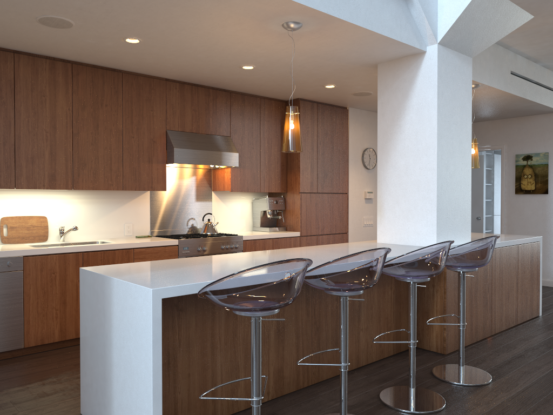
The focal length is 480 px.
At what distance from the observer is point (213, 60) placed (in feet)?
14.0

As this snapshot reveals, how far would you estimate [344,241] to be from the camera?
253 inches

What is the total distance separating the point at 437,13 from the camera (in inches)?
155

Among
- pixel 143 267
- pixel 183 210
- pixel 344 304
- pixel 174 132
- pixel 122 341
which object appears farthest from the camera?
pixel 183 210

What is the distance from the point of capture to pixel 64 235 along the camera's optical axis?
4.49 metres

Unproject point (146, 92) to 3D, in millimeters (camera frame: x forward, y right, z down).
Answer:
(4750, -1288, -1138)

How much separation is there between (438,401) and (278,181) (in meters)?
3.48

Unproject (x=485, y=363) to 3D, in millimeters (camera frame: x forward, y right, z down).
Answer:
(3680, 1608, 1197)

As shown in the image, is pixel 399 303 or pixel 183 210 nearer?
pixel 399 303

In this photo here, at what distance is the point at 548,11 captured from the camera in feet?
13.7

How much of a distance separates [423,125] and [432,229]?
89cm

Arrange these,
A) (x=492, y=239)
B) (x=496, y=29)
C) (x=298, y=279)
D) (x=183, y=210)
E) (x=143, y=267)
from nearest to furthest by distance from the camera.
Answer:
(x=298, y=279), (x=143, y=267), (x=492, y=239), (x=496, y=29), (x=183, y=210)

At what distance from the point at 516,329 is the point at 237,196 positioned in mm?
3378

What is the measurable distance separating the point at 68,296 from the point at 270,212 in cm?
262

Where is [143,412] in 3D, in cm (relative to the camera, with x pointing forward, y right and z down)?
(221, -61, 94)

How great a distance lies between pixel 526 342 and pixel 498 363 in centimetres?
75

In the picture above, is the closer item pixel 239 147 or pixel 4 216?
pixel 4 216

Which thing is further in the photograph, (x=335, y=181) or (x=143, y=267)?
(x=335, y=181)

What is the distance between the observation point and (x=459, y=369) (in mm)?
3411

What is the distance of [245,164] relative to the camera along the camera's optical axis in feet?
18.3

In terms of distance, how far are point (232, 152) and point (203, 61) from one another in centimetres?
120

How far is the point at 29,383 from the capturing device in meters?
3.27

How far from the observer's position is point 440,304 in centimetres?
388
